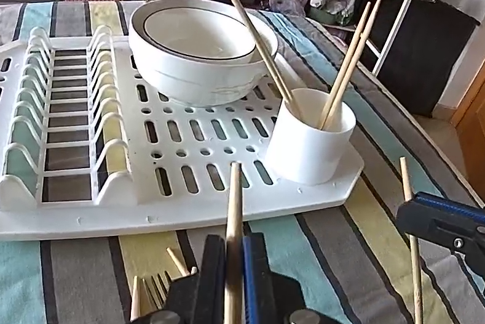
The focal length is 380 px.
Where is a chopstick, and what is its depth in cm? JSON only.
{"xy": [262, 50], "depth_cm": 30.1}
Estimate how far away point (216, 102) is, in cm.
37.2
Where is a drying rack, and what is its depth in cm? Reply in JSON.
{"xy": [58, 138], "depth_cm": 31.6}
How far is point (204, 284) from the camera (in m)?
0.092
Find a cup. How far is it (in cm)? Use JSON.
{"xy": [303, 153], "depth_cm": 31.6}
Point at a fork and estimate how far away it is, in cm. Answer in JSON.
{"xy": [157, 286], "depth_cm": 24.2}
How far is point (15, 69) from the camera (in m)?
0.373
